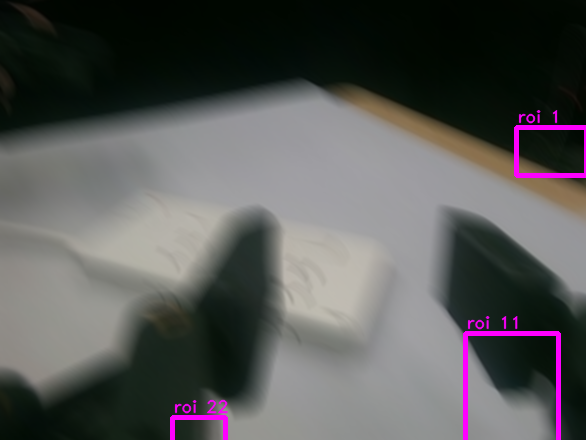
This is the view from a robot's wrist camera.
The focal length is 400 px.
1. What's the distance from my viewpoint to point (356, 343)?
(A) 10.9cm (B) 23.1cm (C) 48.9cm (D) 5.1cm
(B) 23.1cm
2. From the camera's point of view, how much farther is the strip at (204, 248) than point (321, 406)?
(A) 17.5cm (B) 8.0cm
(B) 8.0cm
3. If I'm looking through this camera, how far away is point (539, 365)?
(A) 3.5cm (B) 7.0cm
(B) 7.0cm
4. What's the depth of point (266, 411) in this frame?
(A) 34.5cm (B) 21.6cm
(B) 21.6cm
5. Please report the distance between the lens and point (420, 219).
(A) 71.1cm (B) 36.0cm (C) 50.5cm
(B) 36.0cm
